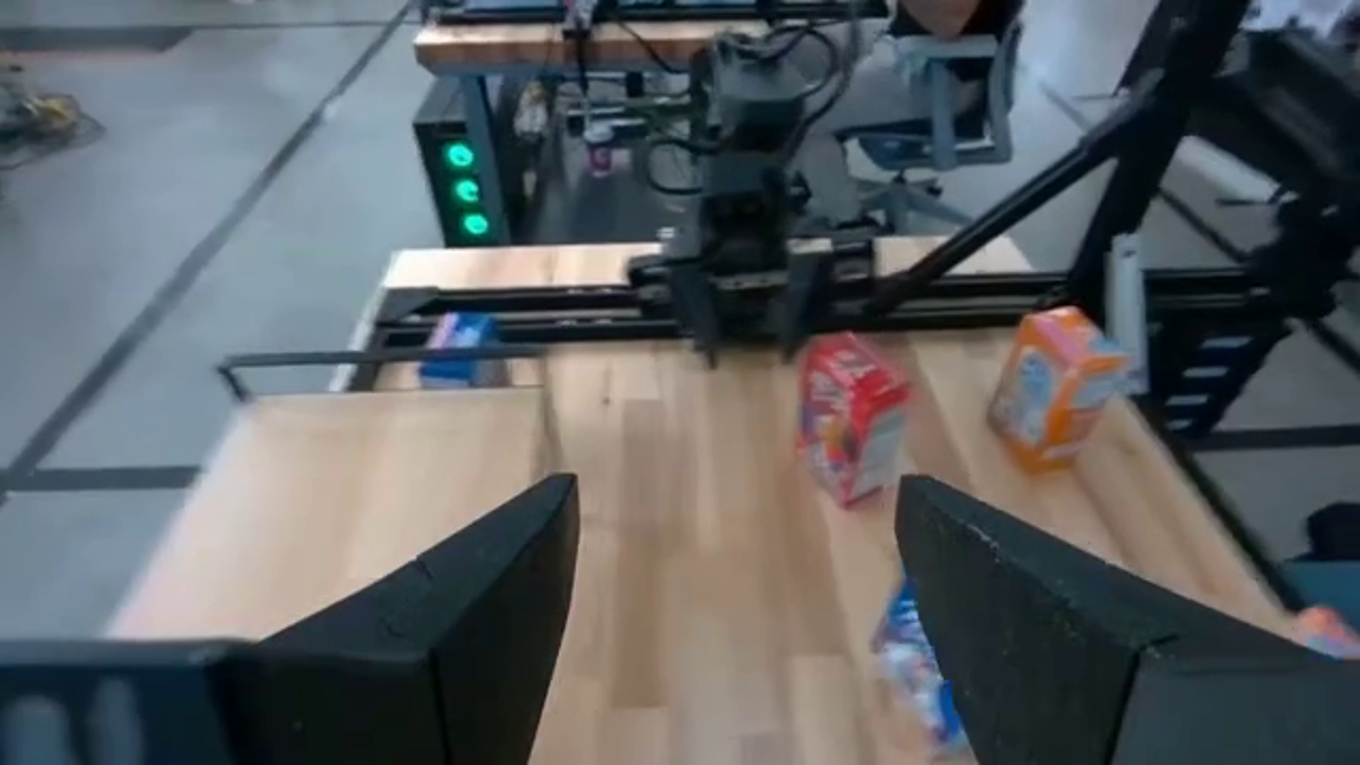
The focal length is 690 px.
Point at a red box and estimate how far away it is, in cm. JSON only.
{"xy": [853, 385], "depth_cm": 49.6}
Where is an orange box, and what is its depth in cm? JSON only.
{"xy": [1065, 372], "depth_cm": 52.6}
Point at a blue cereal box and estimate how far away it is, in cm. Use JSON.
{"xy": [904, 649], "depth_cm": 42.0}
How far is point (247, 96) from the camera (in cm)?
349.6
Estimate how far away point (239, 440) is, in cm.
42.1
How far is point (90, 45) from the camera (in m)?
3.97
